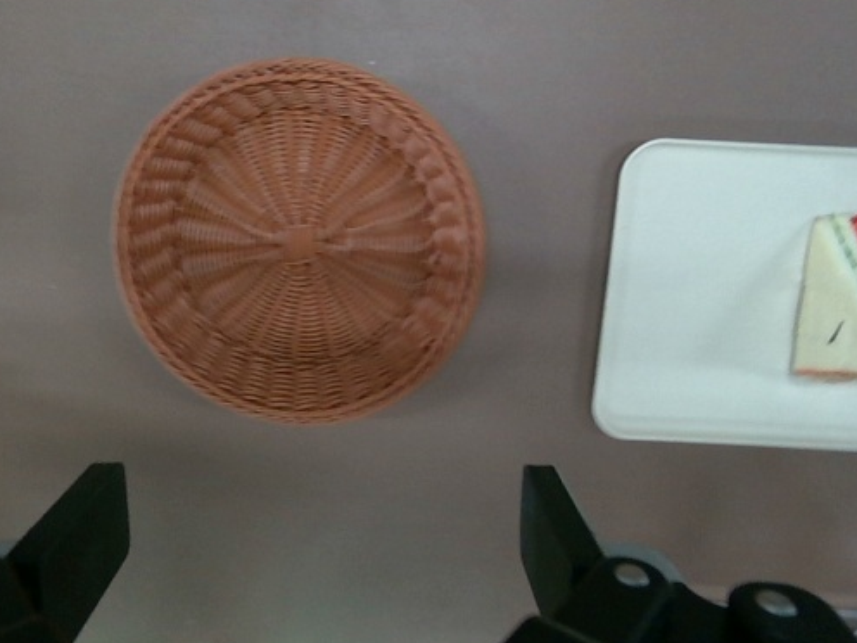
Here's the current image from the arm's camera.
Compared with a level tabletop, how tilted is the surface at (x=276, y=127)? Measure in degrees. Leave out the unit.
9
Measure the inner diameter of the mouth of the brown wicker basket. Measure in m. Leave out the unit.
0.274
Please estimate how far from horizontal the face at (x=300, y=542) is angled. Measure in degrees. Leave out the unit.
0
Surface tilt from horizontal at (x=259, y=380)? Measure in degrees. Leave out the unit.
51
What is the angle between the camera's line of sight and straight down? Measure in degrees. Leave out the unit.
17
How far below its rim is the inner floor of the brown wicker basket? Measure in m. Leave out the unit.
0.047
